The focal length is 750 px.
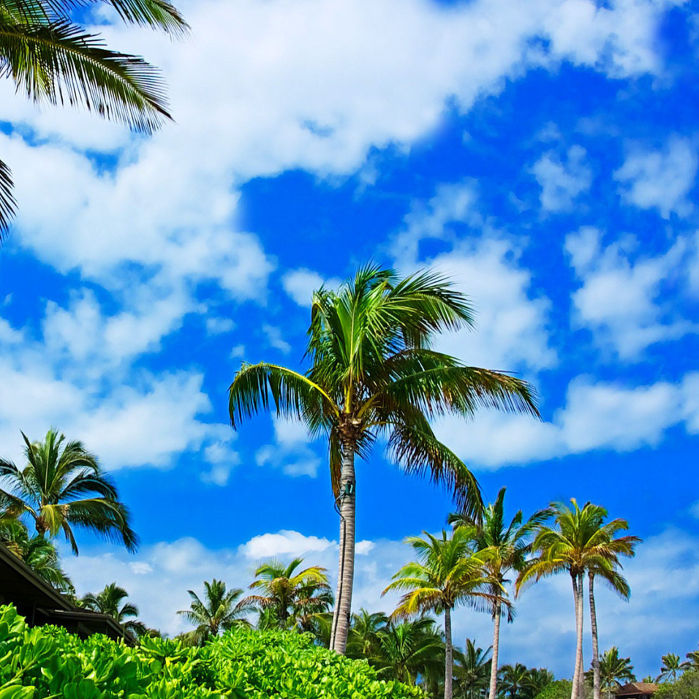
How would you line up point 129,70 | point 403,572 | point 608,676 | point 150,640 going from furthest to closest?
1. point 608,676
2. point 403,572
3. point 129,70
4. point 150,640

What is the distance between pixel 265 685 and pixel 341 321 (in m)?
8.19

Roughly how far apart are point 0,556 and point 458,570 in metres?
24.4

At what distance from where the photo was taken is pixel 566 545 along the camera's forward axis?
3487 cm

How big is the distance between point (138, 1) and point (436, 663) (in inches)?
1650

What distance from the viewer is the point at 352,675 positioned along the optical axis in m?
6.45

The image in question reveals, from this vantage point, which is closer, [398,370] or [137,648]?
[137,648]

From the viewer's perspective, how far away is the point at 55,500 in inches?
1082

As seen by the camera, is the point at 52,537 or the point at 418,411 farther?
the point at 52,537

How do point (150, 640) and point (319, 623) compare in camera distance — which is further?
point (319, 623)

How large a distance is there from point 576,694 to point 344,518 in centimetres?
3021

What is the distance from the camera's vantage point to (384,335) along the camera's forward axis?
13.0 m

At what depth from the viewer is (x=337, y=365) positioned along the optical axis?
13061 millimetres

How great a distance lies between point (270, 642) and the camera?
735 centimetres

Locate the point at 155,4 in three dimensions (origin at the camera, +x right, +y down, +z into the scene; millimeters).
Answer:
(-2576, -4575, 9910)

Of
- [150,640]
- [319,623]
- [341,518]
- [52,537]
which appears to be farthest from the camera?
[319,623]

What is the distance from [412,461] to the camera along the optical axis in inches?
544

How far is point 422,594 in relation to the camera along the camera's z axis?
3138cm

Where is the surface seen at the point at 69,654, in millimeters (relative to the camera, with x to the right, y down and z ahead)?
(-1000, 1086, 2657)

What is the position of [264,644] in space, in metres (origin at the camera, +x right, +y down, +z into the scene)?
(-0.82, 2.83, 7.16)

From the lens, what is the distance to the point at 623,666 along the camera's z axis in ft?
244

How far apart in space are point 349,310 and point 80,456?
747 inches

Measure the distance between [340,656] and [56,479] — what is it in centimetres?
2262
